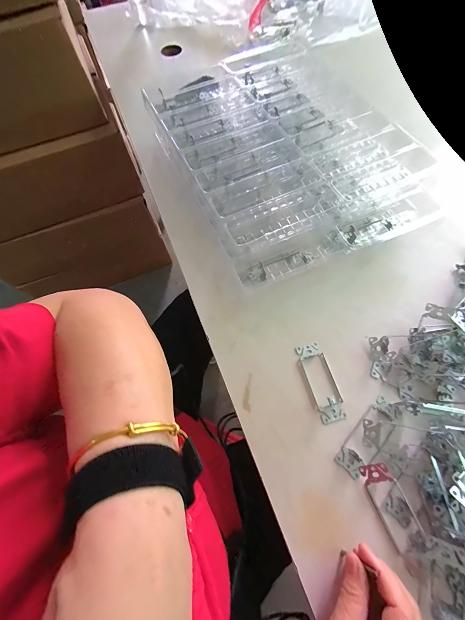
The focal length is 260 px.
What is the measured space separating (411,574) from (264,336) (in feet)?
0.984

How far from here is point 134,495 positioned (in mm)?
112

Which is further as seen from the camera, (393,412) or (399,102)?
(399,102)

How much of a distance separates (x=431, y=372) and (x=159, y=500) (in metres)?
0.378

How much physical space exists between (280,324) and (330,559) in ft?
0.912

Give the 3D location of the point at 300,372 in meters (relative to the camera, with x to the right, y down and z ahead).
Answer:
(0.096, 0.088, 0.362)

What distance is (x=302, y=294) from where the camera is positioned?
39.6 centimetres

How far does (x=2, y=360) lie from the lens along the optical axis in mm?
176

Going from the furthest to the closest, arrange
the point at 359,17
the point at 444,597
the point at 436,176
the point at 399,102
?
the point at 359,17, the point at 399,102, the point at 436,176, the point at 444,597

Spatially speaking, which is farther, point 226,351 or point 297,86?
point 297,86

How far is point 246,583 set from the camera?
0.318m

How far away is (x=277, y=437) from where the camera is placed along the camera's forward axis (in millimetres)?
332

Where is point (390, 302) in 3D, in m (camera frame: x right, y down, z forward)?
(0.239, -0.011, 0.387)

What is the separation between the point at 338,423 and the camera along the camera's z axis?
1.092ft

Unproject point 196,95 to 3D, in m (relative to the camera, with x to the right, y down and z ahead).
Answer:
(-0.069, -0.410, 0.490)

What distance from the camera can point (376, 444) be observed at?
0.318 m

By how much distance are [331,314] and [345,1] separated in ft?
2.948

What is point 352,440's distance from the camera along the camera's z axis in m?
0.329

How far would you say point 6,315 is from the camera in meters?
0.194

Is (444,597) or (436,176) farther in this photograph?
(436,176)

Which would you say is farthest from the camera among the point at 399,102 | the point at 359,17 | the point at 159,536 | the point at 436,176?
the point at 359,17

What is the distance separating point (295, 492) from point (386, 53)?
1.000 m

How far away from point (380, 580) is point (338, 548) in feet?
0.184
